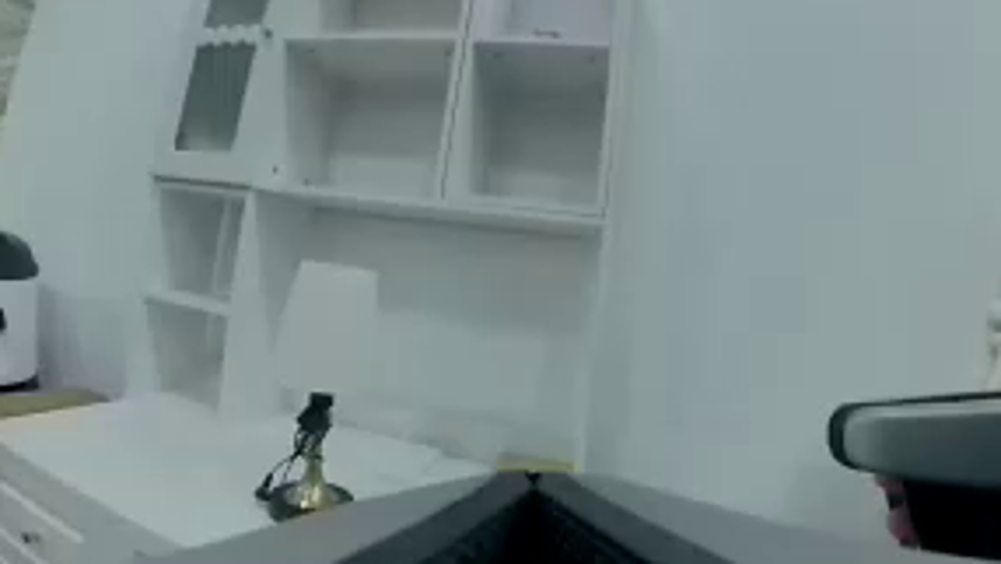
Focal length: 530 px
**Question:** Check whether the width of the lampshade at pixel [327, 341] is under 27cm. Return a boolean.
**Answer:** true

